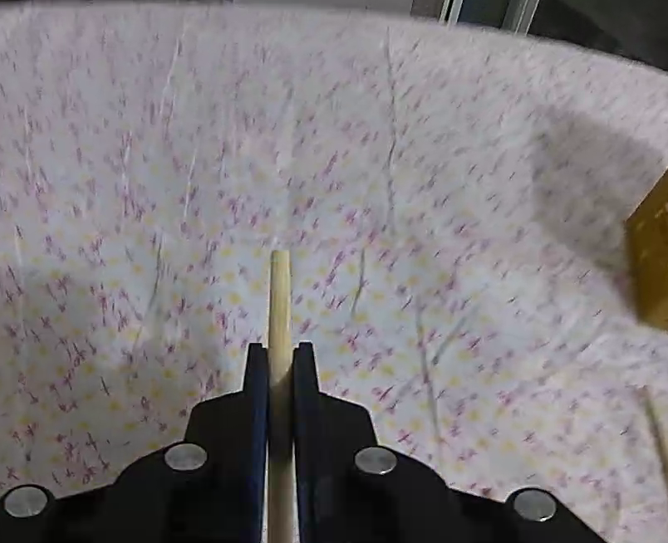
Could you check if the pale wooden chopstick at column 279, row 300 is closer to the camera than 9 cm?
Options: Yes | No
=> No
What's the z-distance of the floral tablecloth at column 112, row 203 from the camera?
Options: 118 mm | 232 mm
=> 232 mm
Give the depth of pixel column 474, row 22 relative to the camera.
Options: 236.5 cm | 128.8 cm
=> 128.8 cm
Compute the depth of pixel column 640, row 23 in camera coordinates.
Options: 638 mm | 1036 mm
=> 1036 mm
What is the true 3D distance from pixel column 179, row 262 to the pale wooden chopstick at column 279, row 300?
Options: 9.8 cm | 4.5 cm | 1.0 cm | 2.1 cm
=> 9.8 cm
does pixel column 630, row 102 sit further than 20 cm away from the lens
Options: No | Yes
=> Yes
